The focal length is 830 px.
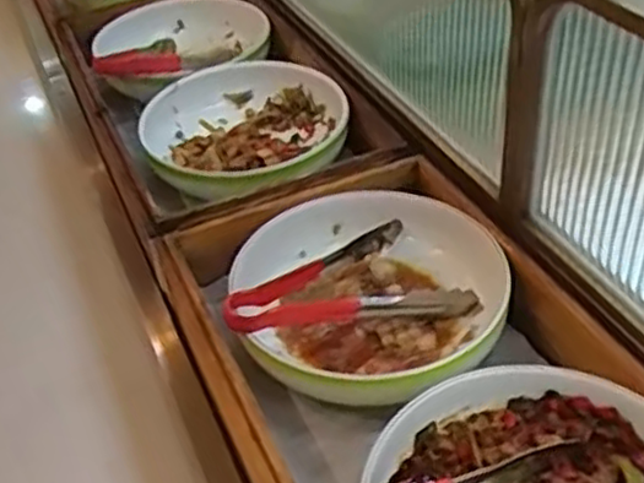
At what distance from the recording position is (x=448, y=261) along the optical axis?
2.520 ft

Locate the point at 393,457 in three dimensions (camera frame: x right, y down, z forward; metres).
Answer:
(0.052, 0.158, 0.607)

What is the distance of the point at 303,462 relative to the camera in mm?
680

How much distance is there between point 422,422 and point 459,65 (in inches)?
27.15

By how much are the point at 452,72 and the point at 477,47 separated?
0.164 feet

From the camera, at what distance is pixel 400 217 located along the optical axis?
2.692ft

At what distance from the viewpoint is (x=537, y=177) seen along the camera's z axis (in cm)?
72.3

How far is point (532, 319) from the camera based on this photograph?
712mm

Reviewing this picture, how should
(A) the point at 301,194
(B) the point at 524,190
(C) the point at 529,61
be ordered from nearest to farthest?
(C) the point at 529,61 → (B) the point at 524,190 → (A) the point at 301,194

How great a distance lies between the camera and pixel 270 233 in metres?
0.807

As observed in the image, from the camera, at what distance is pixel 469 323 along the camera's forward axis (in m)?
0.747

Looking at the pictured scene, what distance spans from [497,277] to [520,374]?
127mm

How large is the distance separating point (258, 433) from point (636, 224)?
41.9 cm

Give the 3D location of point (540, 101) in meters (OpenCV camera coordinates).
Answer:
(0.178, -0.114, 0.676)

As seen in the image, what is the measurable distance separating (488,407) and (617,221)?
25.4cm

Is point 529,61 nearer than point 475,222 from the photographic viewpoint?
Yes

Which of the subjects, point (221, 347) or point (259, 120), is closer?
point (221, 347)

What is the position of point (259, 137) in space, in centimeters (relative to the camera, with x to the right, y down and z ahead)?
(-7.7, -12.7, 101.5)

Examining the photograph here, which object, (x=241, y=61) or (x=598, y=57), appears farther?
(x=241, y=61)

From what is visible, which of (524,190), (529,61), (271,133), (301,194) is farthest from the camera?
(271,133)

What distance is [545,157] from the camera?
2.333 feet

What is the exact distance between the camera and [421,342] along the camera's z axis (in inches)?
29.00

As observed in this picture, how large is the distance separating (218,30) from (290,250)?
0.554 m
